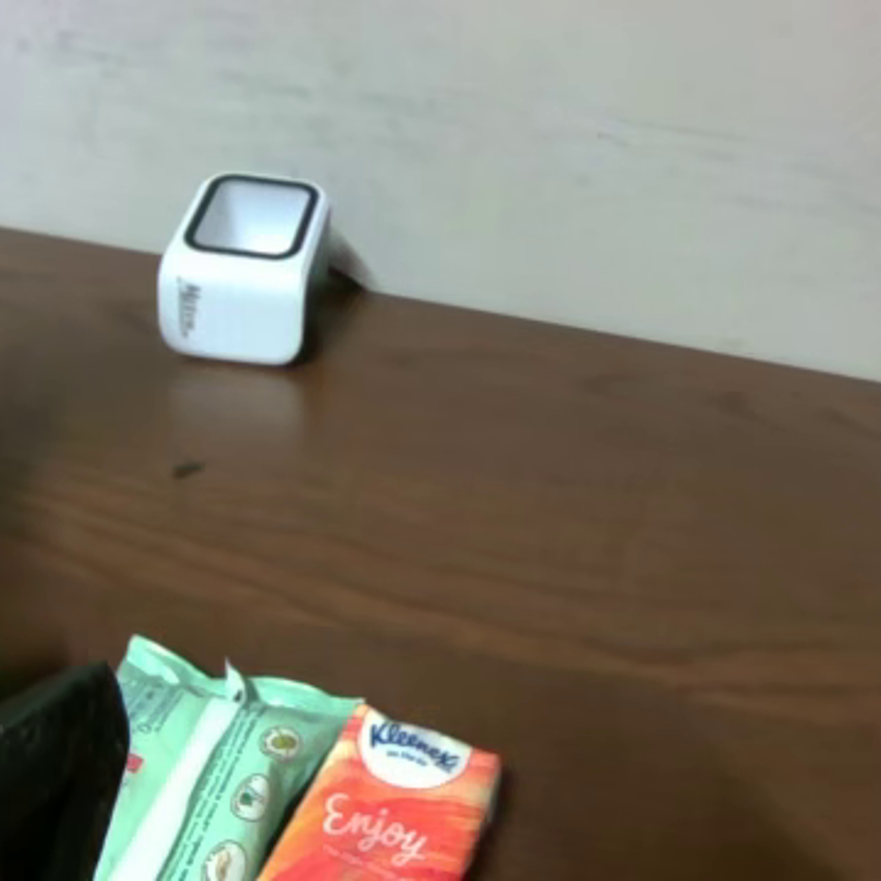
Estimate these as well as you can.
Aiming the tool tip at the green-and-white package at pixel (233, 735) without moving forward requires 83 millimetres to the left and 107 millimetres down.
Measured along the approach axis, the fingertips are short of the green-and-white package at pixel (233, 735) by 104 millimetres.
